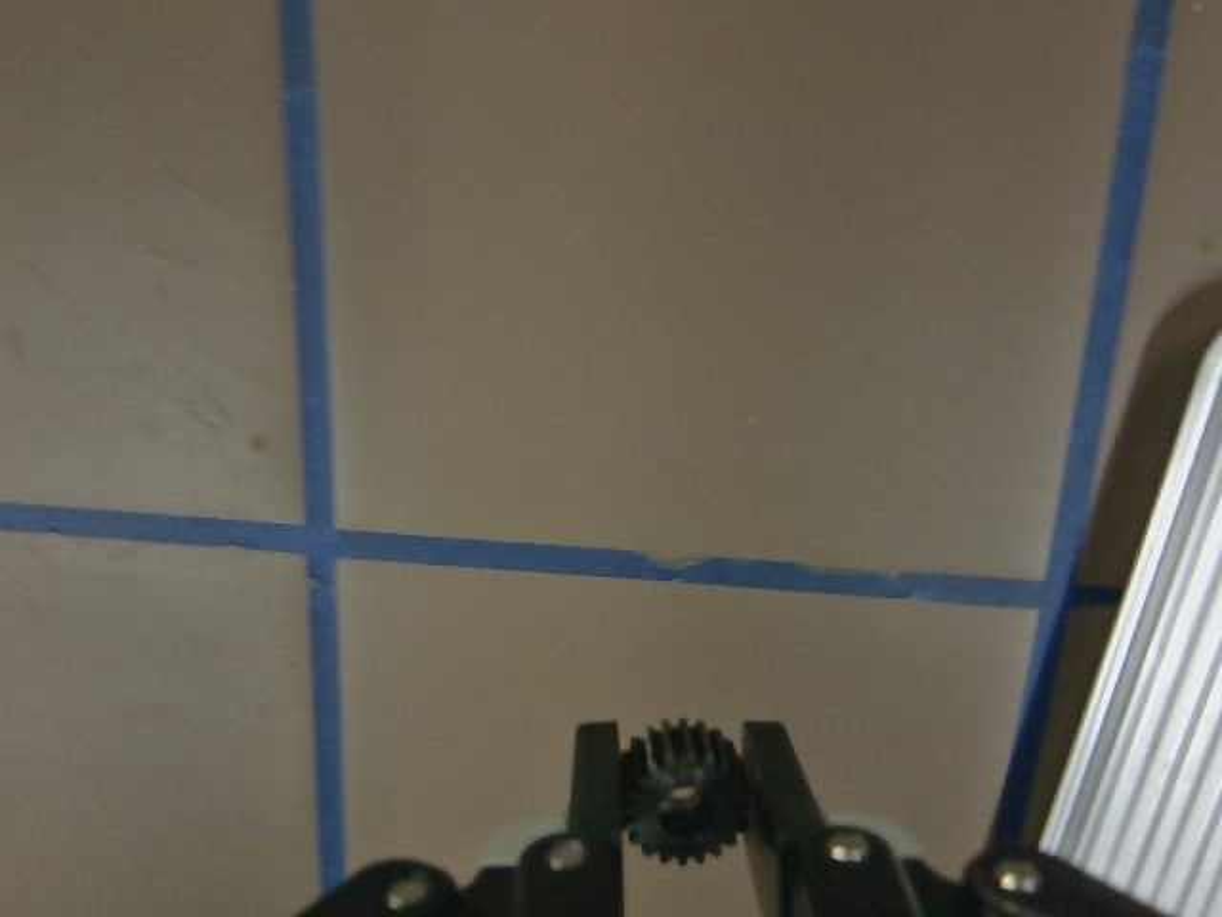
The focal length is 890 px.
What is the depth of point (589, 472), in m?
0.281
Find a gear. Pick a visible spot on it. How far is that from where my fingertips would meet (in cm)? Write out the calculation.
Where the fingertips would meet: at (680, 778), depth ≈ 16.0 cm
Gear: at (684, 774), depth ≈ 13.8 cm
Ahead = object depth - fingertip depth = 13.8 - 16.0 = -2.2 cm
Right of the fingertips ≈ -0.1 cm
Down from the fingertips ≈ -0.9 cm
Straight-line distance = sqrt(ahead^2 + right^2 + down^2) = sqrt((-2.2)^2 + (-0.1)^2 + (-0.9)^2) = 2.4 cm
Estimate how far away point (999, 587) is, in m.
0.286
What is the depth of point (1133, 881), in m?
0.311
